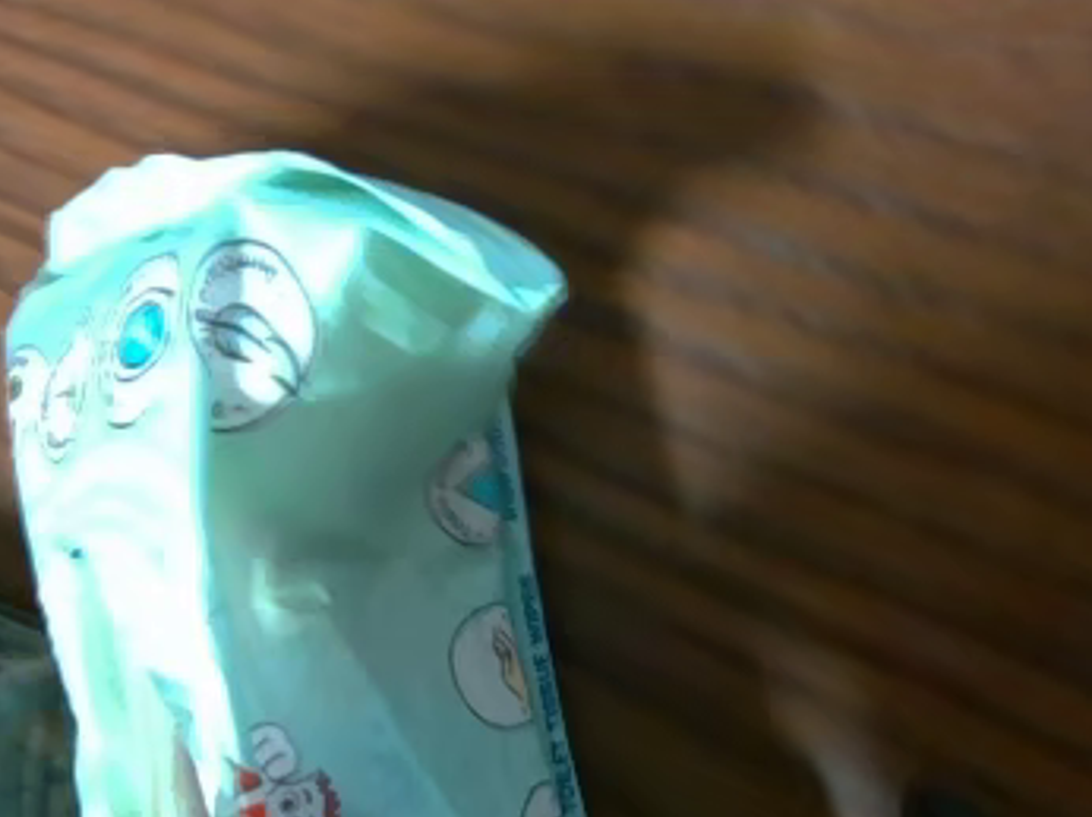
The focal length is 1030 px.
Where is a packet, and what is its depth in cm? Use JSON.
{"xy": [276, 317], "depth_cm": 8.2}
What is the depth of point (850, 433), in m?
0.097
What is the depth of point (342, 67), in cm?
11.5
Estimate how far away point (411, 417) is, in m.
0.088
